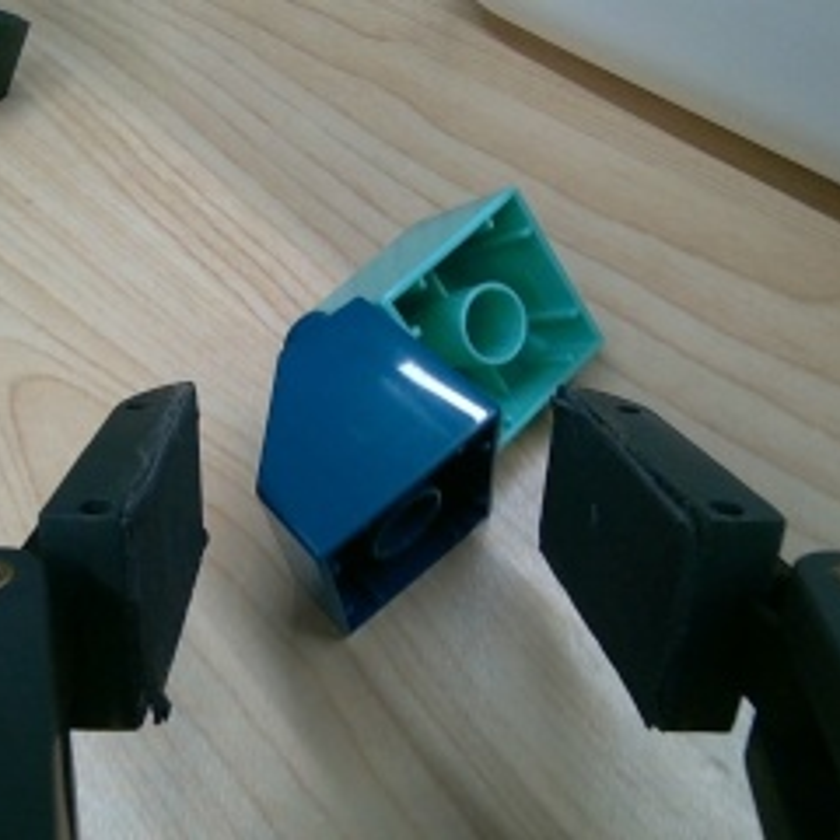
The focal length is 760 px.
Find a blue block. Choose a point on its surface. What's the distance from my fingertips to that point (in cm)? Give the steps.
Where the fingertips would meet: at (373, 464), depth: about 11.2 cm
Blue block: at (383, 428), depth: about 10.0 cm
Ahead = object depth - fingertip depth = 10.0 - 11.2 = -1.2 cm
Right of the fingertips: about 0.0 cm
Down from the fingertips: about -0.5 cm
Distance = sqrt(ahead^2 + right^2 + down^2) = sqrt((-1.2)^2 + 0.0^2 + (-0.5)^2) = 1.3 cm
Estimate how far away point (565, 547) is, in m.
0.11
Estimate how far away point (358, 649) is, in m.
0.12
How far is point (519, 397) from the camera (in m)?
0.13
